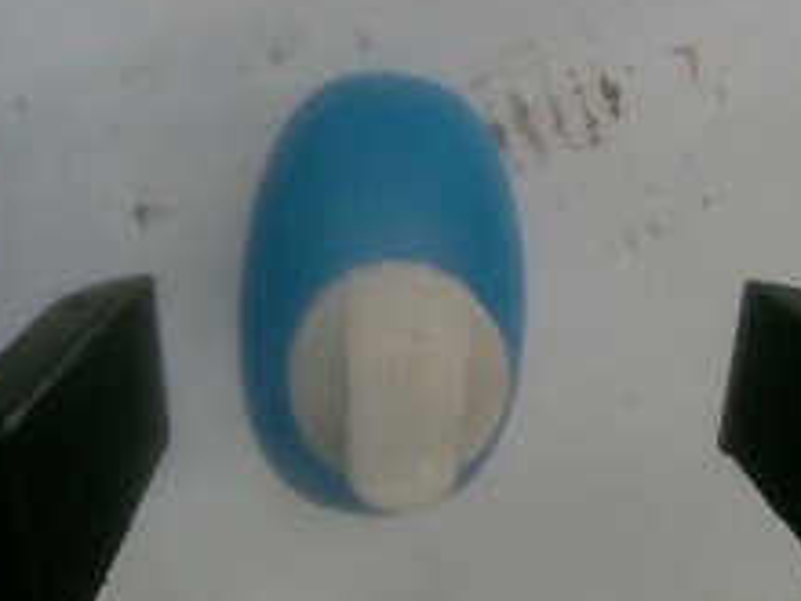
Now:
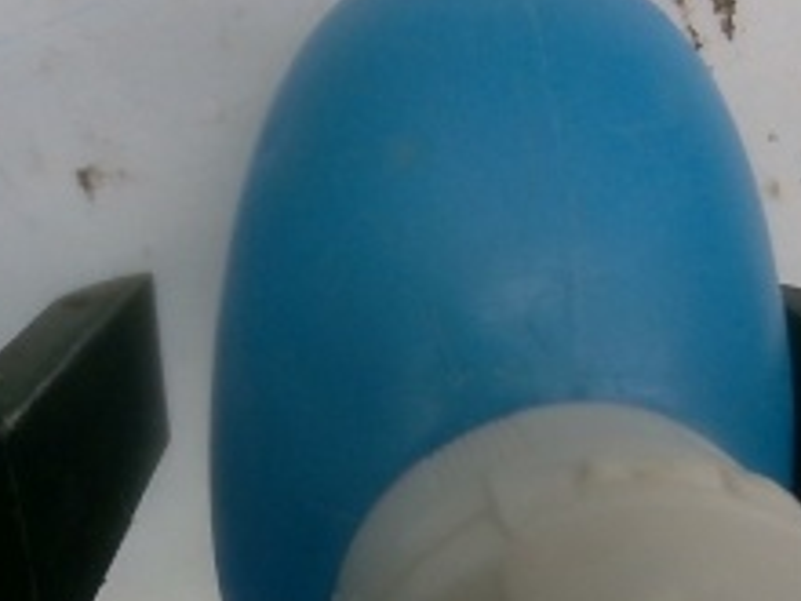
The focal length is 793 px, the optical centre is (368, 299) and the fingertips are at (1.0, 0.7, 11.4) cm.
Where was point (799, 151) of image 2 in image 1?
[673, 202]
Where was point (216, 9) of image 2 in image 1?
[240, 94]
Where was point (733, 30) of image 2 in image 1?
[619, 113]
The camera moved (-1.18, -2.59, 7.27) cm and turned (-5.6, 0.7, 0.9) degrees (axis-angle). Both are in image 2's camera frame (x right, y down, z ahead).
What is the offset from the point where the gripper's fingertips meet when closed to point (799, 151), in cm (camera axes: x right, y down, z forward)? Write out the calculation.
Same point in image 1: (673, 202)
Lens distortion: small
Corrected for the turn = (673, 202) rotated by (5.6, -0.7, -0.9) degrees = (665, 118)
Parallax in x = 665 − 799 = -134 px
Pixels from centre = 665 − 368 = 297 px
Depth = (focal length × move right − pixels from centre × move ahead) ÷ parallax = (793 × (-1.18) − 297 × 7.27) ÷ (-134) = (-935.74 − 2159.19) ÷ (-134) = -3094.93 ÷ (-134) = 23.1 cm
Right of the camera = (x − centre x) × depth ÷ focal length = (799 − 368) × 23.1 ÷ 793 = 12.6 cm
Down from the camera = (y − centre y) × depth ÷ focal length = (151 − 299) × 23.1 ÷ 793 = -4.3 cm
From the fingertips = (right, down, depth) − fingertips = (12.6, -4.3, 23.1) − (1.0, 0.7, 11.4) = (11.6, -5.0, 11.7) cm
Would the fingertips close on that exact spot? no
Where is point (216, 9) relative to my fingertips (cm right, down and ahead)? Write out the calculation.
Same point in image 1: (240, 94)
Lens distortion: small
Corrected for the turn = (240, 94) rotated by (5.6, -0.7, -0.9) degrees = (222, 11)
Parallax in x = 222 − 216 = 6 px, too small to triangulate
Depth by eye ≈ 20.5 cm
Right of the camera = (x − centre x) × depth ÷ focal length = (216 − 368) × 20.5 ÷ 793 = -3.9 cm
Down from the camera = (y − centre y) × depth ÷ focal length = (9 − 299) × 20.5 ÷ 793 = -7.5 cm
From the fingertips = (right, down, depth) − fingertips = (-3.9, -7.5, 20.5) − (1.0, 0.7, 11.4) = (-4.9, -8.2, 9.1) cm
Would the fingertips close on that exact spot? no
